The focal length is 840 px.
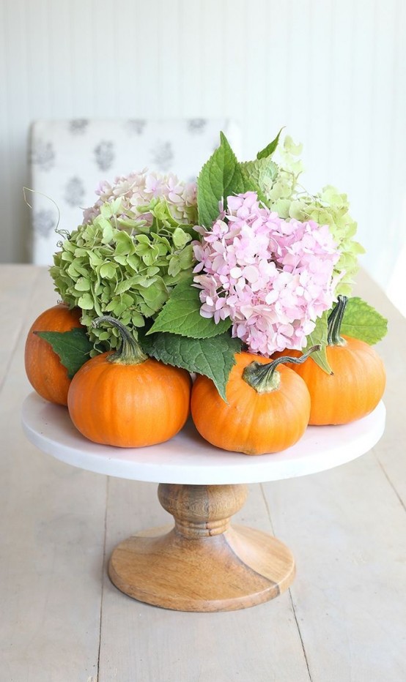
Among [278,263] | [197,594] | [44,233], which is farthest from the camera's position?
[44,233]

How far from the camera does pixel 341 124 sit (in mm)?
2939

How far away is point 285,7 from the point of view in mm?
2820

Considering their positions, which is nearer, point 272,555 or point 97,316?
point 97,316

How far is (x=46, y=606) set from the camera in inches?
40.9

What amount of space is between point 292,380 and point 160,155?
1816 mm

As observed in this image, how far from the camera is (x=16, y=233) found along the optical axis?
303 cm

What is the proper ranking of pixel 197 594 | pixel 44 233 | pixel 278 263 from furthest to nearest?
pixel 44 233 > pixel 197 594 > pixel 278 263

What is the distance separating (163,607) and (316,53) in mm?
2302

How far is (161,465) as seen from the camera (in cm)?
84

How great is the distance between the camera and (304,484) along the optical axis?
1415 millimetres

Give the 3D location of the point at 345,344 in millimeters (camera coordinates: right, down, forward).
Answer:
(163, 4, 959)

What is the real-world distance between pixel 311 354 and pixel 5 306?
1.41 meters

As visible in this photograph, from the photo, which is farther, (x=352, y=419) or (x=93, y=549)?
(x=93, y=549)

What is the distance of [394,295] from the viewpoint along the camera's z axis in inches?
125

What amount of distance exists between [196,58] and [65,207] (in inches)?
29.4

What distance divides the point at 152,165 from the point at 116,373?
5.94 ft

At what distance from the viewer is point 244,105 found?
2906 mm

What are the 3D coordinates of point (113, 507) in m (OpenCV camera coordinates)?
(-0.14, 0.26, 1.33)

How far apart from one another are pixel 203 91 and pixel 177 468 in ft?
7.47

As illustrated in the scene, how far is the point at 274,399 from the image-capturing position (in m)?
0.86

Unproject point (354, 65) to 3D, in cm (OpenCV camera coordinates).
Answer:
(52, -95, 289)

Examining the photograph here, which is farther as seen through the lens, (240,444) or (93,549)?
(93,549)
